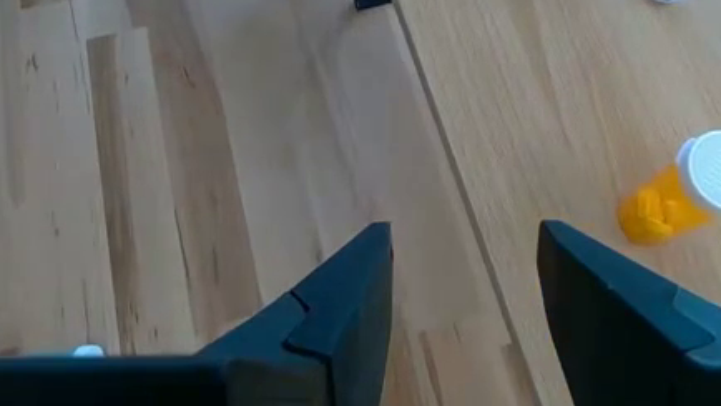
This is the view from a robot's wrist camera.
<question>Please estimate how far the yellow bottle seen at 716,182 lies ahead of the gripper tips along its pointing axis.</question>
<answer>About 5.2 centimeters.</answer>
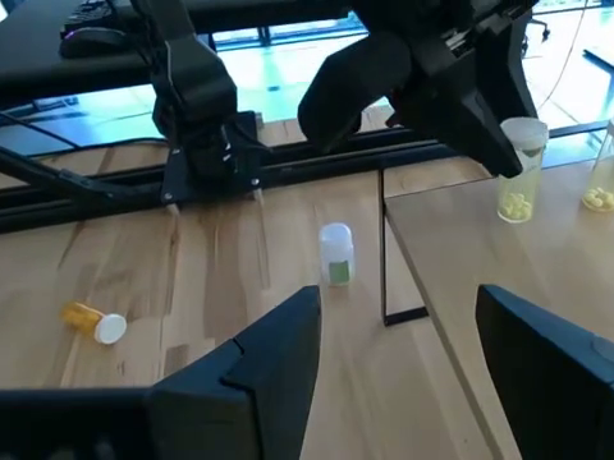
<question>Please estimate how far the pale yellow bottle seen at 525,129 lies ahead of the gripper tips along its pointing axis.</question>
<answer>About 14.3 centimeters.</answer>
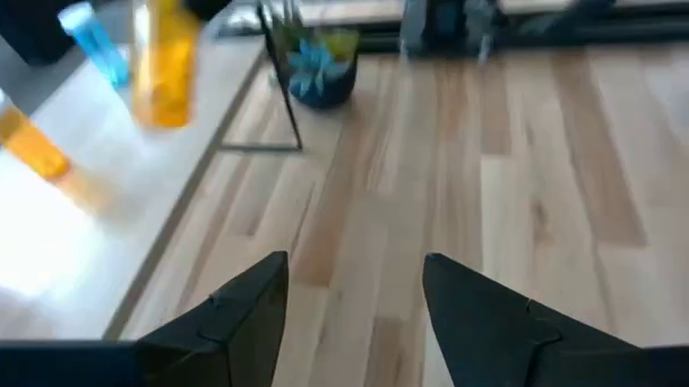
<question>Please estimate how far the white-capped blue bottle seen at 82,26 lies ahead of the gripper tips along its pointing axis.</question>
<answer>About 23.1 centimeters.</answer>
